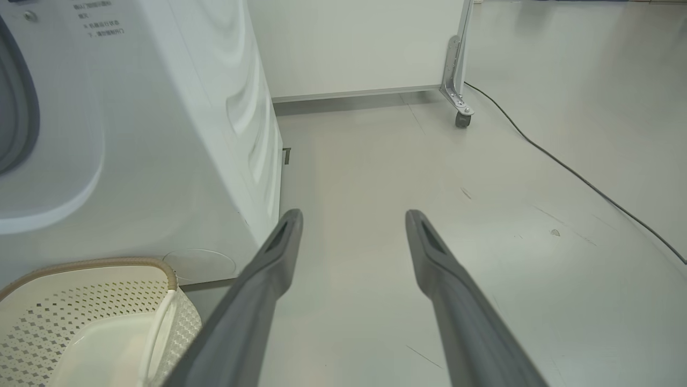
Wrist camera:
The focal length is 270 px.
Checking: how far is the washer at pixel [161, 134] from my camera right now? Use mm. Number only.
265
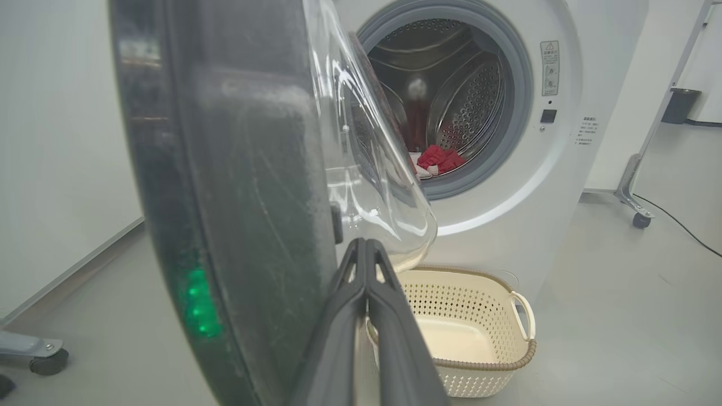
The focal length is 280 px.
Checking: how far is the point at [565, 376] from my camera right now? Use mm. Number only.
563
